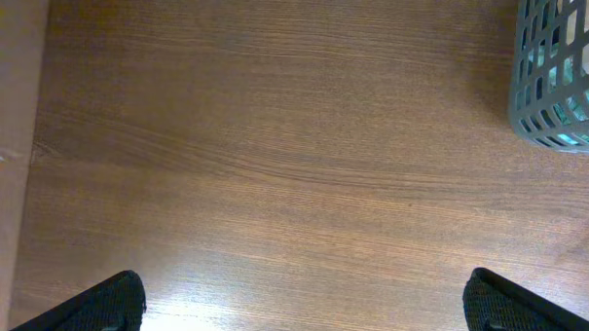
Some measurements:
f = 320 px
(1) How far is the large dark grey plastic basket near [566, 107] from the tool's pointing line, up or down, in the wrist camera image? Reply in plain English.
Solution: Jog 0.011 meters up.
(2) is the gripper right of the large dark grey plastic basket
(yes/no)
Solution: no
